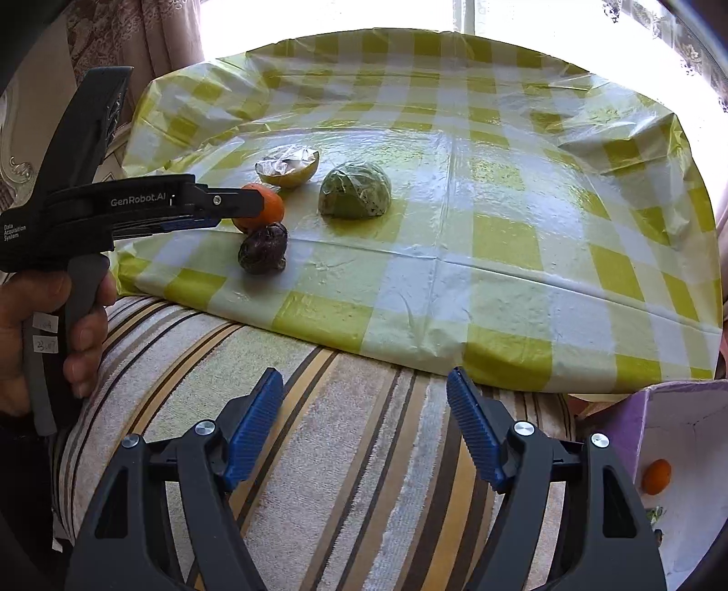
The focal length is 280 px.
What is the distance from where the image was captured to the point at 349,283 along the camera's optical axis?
178 mm

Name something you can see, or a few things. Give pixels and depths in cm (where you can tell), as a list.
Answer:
- purple box [637, 409]
- small orange fruit [656, 475]
- striped cushion [355, 455]: 10.3 cm

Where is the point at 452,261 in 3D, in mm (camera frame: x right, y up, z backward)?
(59, 28, -183)

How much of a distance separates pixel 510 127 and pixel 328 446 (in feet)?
1.595

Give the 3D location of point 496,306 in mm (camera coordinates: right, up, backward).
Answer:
(80, -3, -160)

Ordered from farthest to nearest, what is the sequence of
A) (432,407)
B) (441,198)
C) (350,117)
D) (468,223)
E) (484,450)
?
(350,117), (441,198), (468,223), (432,407), (484,450)

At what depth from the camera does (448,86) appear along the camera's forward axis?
0.402 meters

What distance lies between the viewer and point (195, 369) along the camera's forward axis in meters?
0.128

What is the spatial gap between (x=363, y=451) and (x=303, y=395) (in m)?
0.039

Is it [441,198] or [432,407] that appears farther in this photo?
[441,198]

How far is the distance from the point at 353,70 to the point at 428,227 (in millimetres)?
503

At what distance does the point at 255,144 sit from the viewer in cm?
34.7

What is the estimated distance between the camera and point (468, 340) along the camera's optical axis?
0.148 m

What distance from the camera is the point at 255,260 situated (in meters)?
0.169

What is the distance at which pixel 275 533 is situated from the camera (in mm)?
74

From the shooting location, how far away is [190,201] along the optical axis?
107mm

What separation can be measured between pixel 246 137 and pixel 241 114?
0.140m

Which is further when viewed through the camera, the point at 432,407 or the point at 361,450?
the point at 432,407
